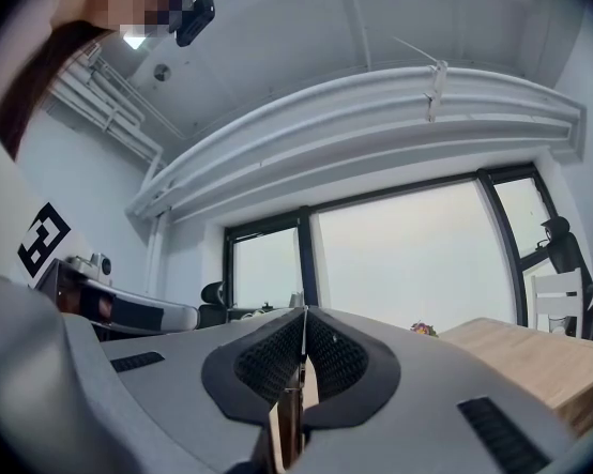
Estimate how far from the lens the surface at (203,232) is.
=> 147.4 cm
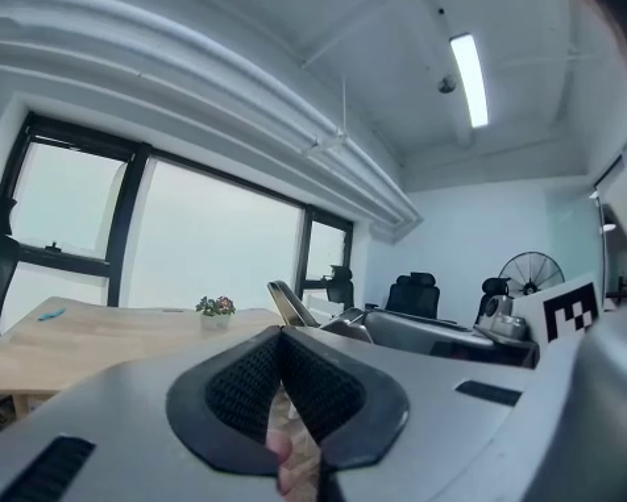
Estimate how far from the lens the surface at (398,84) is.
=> 189.7 cm
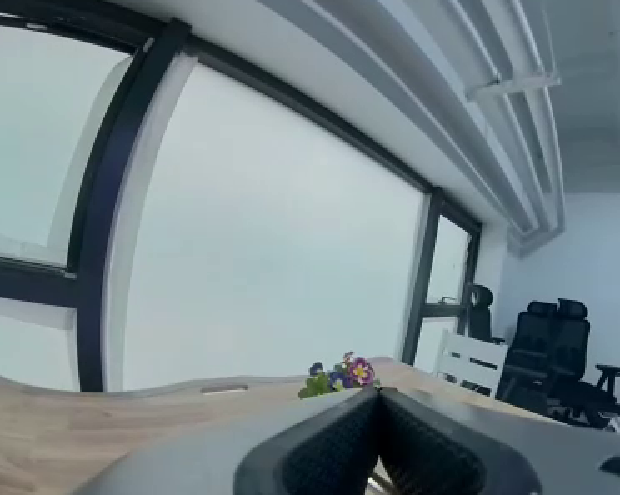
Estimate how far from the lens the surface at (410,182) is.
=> 150.7 cm
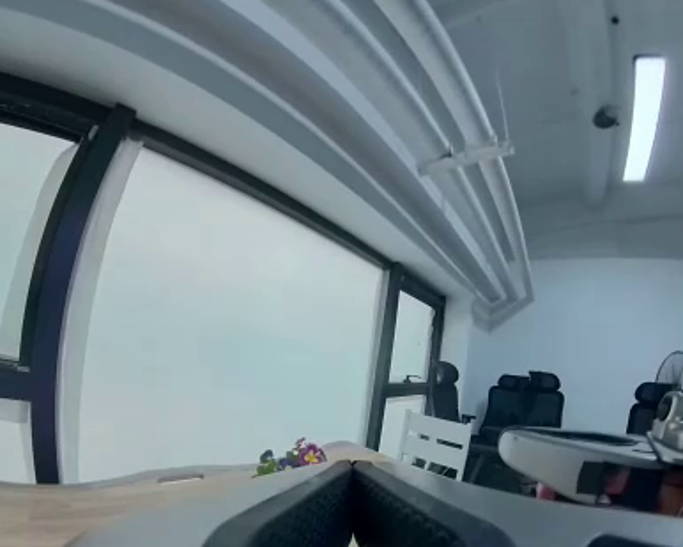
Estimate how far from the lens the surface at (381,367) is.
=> 163.3 cm
